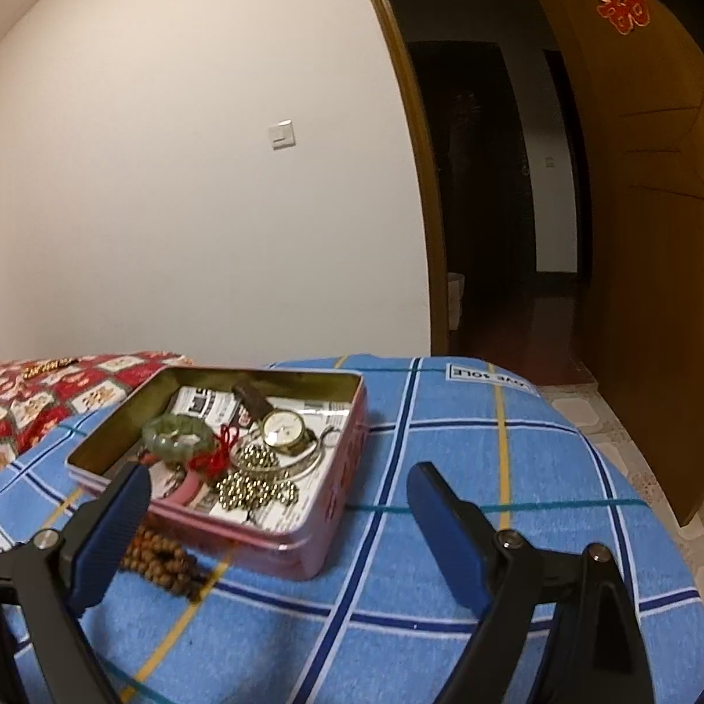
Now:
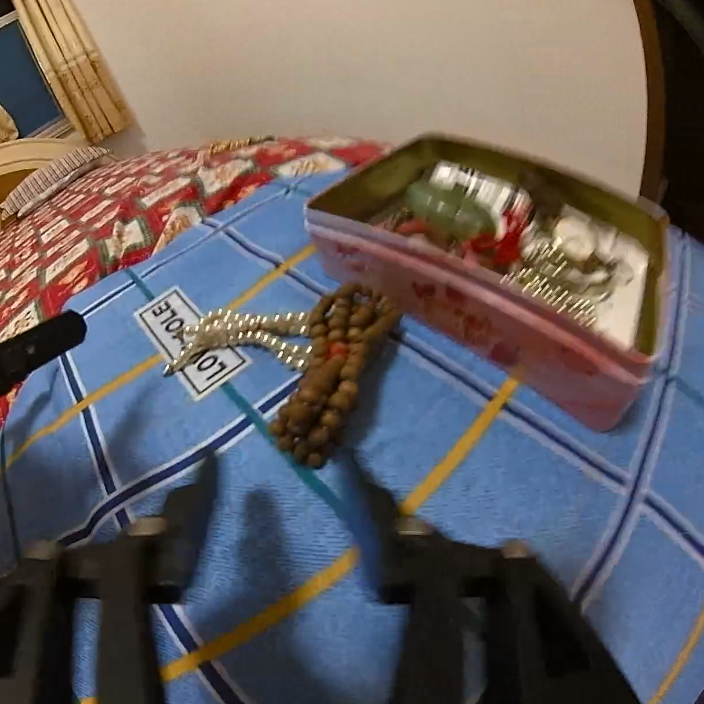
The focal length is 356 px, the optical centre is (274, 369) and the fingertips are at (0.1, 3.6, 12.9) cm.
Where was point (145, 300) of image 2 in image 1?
out of view
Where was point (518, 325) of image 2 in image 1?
[202, 532]
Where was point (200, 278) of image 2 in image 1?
[12, 514]
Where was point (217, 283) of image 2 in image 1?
[24, 519]
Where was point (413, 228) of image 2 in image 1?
[152, 458]
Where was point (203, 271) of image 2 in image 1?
[13, 510]
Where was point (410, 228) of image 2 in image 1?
[150, 458]
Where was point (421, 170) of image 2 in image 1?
[168, 398]
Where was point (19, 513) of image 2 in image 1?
out of view
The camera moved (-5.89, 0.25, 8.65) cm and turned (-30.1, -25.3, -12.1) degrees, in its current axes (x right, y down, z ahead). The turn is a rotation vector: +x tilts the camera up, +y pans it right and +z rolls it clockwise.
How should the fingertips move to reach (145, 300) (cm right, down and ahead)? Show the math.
Same point in image 1: out of view, so can't triangulate
Depth by eye ≈ 24.4 cm
Right of the camera ≈ -9.4 cm
Down from the camera ≈ -5.0 cm
From the fingertips = (right, down, depth) - fingertips = (-9.4, -5.0, 24.4) - (0.1, 3.6, 12.9) = (-9.5, -8.6, 11.5) cm
Between the fingers? no
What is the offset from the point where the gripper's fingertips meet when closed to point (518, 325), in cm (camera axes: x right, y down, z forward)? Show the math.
Same point in image 1: (202, 532)
Lens distortion: too large to triangulate
Depth by eye ≈ 11.7 cm
Right of the camera ≈ 9.8 cm
Down from the camera ≈ -1.7 cm
From the fingertips = (right, down, depth) - fingertips = (9.8, -1.7, 11.7) - (0.1, 3.6, 12.9) = (9.7, -5.3, -1.2) cm
Between the fingers? no
